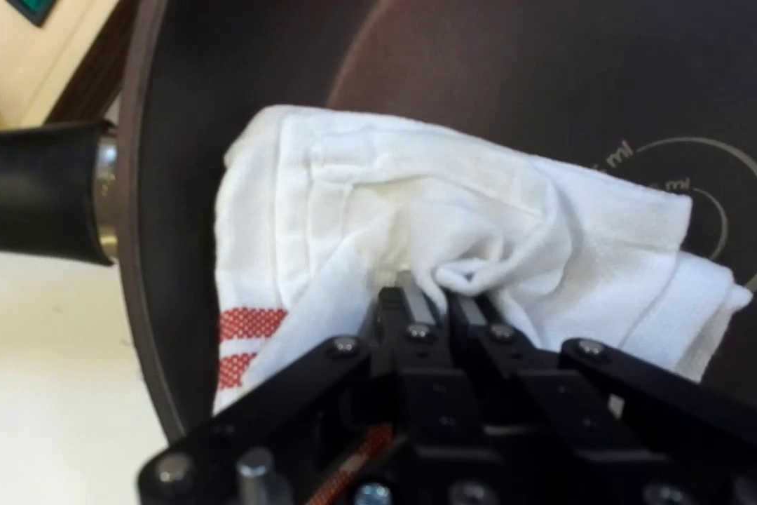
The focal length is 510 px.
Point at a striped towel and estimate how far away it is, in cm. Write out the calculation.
Pixel: (472, 211)
Opposite edges: (215, 261), (687, 230)
Size in the image = sqrt((687 - 215)^2 + (261 - 230)^2) = 473 px
Real size ≈ 13.6 cm
Distance from the camera = focal length * real size / size in the image = 510 * 13.6 / 473 = 14.7 cm
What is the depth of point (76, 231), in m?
0.146
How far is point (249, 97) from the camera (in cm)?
16.0
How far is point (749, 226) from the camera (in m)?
0.161
